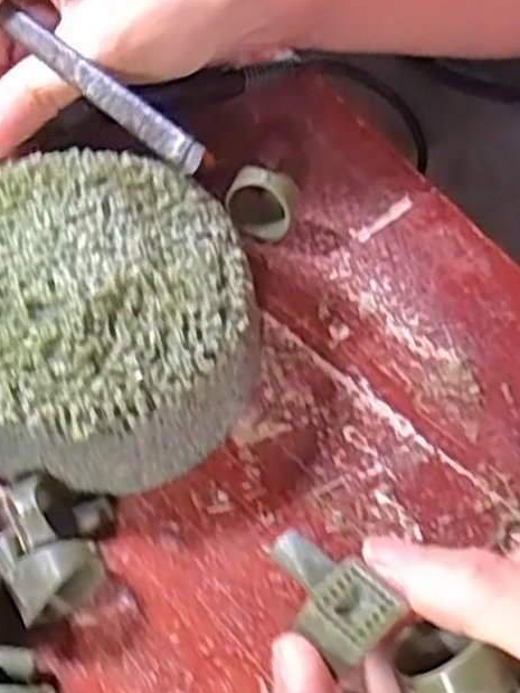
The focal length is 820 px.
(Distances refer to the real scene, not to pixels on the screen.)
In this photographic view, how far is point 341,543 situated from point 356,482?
0.83 inches

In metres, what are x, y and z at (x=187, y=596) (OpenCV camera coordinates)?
(-0.022, 0.075, 0.239)

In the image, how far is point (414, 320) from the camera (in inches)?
11.65

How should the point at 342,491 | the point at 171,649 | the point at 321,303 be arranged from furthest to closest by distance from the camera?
the point at 321,303 → the point at 342,491 → the point at 171,649

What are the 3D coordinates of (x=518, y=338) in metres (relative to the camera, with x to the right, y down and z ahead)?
(0.089, -0.002, 0.296)

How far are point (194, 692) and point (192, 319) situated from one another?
4.21 inches

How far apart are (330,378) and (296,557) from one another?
0.372ft

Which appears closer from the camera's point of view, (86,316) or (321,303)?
(86,316)

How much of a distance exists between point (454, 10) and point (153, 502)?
228 mm

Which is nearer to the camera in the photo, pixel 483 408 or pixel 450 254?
pixel 483 408

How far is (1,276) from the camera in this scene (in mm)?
239

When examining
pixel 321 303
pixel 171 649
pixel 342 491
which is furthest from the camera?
pixel 321 303

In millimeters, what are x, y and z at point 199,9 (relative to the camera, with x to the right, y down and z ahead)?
(-19, -102, 260)

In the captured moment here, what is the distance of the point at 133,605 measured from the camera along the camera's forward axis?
0.775ft

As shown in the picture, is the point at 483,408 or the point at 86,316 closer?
the point at 86,316

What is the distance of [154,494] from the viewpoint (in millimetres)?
254

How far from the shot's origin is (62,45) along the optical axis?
259 millimetres

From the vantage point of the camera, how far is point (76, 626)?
23.2 centimetres

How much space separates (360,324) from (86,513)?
116mm

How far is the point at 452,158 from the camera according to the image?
134.6 centimetres

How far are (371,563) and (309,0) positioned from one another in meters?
0.188

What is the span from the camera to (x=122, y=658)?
228mm

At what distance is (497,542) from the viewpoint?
255 millimetres
